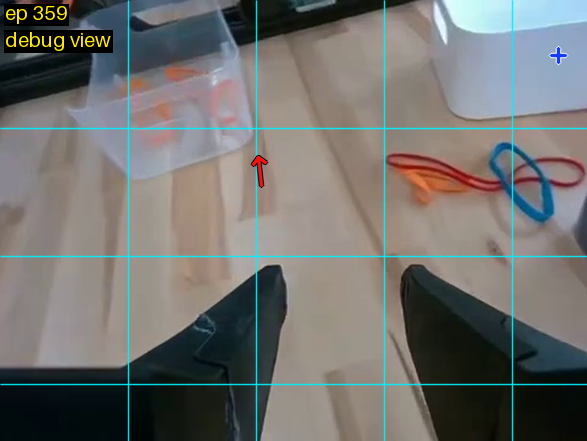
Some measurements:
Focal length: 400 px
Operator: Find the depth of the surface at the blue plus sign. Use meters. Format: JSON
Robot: {"answer_m": 0.279}
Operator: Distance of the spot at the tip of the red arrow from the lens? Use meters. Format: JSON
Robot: {"answer_m": 0.353}
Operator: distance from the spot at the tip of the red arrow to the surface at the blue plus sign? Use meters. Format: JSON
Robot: {"answer_m": 0.245}
